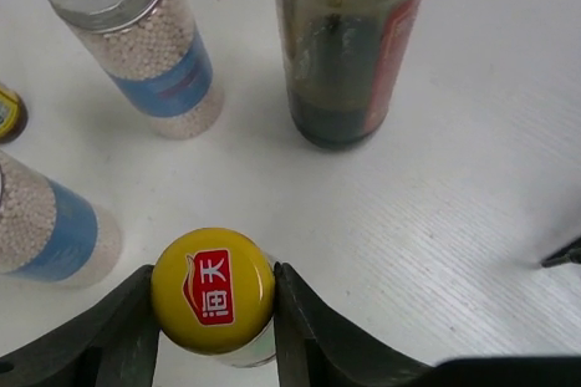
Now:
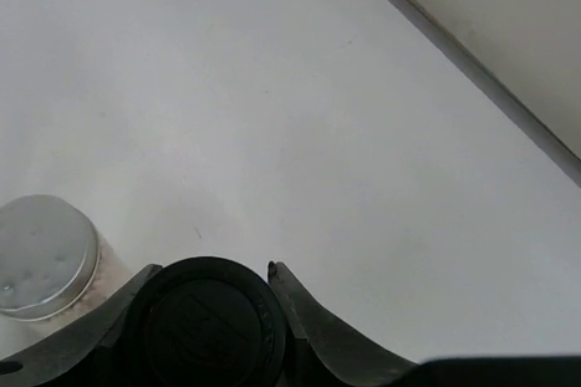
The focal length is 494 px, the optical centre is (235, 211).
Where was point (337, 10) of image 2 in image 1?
out of view
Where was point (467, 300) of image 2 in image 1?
out of view
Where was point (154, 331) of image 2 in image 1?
on the gripper
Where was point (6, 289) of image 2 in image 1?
out of view
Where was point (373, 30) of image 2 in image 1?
out of view
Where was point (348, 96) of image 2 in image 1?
out of view
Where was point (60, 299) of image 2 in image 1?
out of view
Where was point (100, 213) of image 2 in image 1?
hidden
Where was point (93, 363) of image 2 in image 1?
on the gripper
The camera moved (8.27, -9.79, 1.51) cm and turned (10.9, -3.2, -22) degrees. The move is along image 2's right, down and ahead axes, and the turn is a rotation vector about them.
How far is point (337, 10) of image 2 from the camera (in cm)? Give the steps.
Match in image 1: out of view, so can't triangulate
Depth by eye ≈ 47.0 cm
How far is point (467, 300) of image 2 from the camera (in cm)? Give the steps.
Match in image 1: out of view, so can't triangulate
Depth by eye ≈ 33.7 cm
